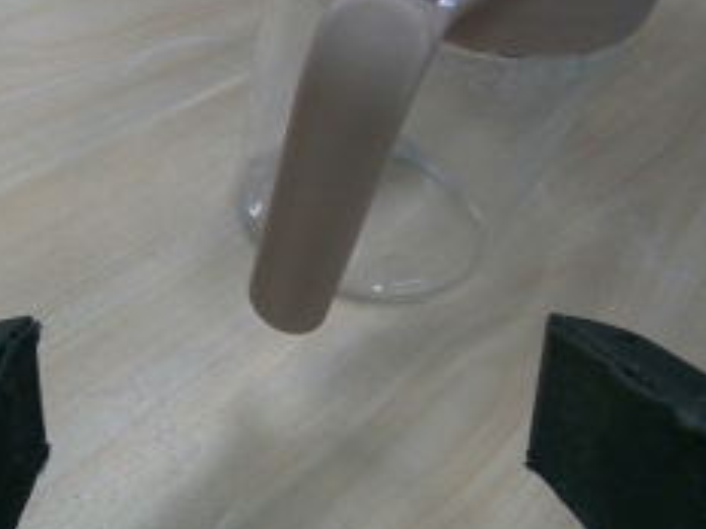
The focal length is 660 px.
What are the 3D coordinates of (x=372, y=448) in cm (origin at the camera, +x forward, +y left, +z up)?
(15.3, -0.4, -4.3)

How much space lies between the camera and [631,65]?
31.0 centimetres

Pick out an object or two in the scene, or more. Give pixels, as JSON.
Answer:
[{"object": "jug", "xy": [384, 199]}]

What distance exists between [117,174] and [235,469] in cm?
10.0

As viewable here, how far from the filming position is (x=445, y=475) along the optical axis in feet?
0.505

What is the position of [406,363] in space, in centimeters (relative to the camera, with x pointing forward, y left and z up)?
(17.3, -1.3, -2.5)

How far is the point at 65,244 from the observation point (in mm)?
169

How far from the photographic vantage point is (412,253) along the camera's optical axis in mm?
171

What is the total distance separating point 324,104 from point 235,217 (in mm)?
93

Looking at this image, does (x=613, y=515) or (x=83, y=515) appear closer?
(x=613, y=515)

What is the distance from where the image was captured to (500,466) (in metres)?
0.160

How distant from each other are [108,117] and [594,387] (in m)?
0.176

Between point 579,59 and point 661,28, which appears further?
point 661,28

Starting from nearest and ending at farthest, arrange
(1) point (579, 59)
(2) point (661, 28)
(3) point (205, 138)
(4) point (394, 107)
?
(4) point (394, 107) → (1) point (579, 59) → (3) point (205, 138) → (2) point (661, 28)

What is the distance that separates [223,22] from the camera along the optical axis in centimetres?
26.2

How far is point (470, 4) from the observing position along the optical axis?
115 millimetres

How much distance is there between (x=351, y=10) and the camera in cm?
10.3
